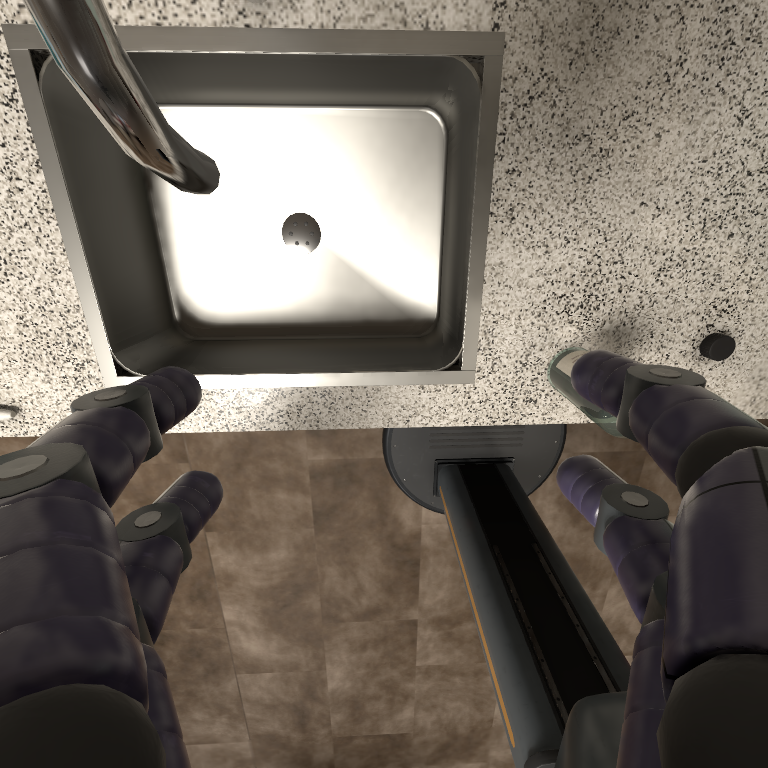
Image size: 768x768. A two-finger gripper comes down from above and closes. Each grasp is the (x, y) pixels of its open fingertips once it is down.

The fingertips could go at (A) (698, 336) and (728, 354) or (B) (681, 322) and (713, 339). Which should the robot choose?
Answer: A

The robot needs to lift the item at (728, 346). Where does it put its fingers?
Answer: [[700, 365], [726, 325]]

